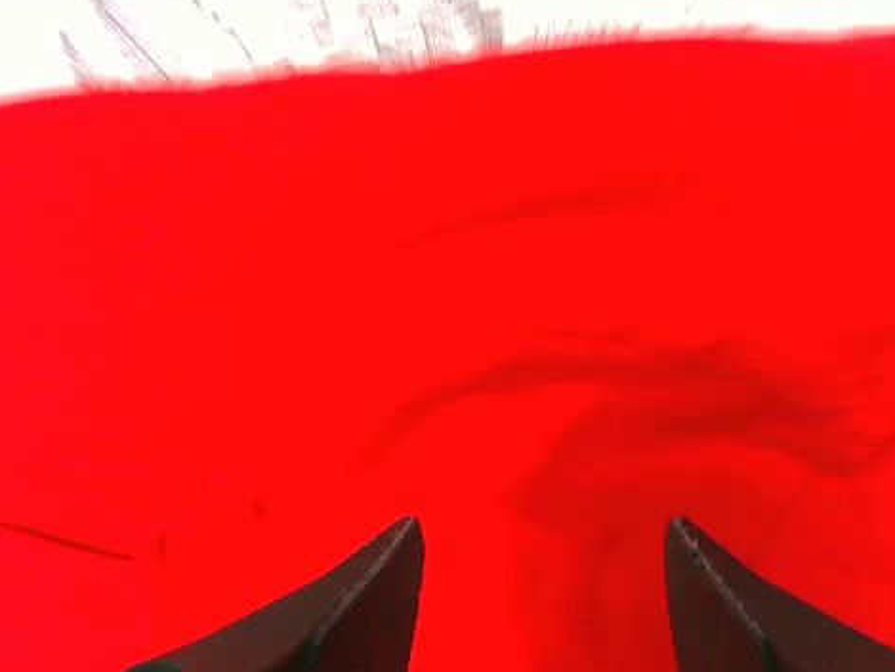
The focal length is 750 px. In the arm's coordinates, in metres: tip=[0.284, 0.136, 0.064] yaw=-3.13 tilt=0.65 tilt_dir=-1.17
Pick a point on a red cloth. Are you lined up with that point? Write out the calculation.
Red cloth: pixel (811, 298)
Going straight down, the gripper lands at: (599, 458)
Error right in the image ≈ 0.049 m
Error up in the image ≈ 0.043 m
Image right, in the arm's axes = (cos(yaw), sin(yaw)) = (cos(-3.13), sin(-3.13)) = (-1.000, -0.012)
Image up, in the arm's axes = (-sin(yaw), cos(yaw)) = (0.012, -1.000)
Move = error right · image right + error up · image up = 0.049 · (-1.000, -0.012) + 0.043 · (0.012, -1.000) = (-0.048, -0.044) m
Goal = tip + move = (0.284, 0.136) + (-0.048, -0.044) = (0.236, 0.092) m
Length of the move = √((-0.048)² + (-0.044)²) = 0.065 m
Lined up (within 0.02 m)? 0.065 ≥ 0.02, so no
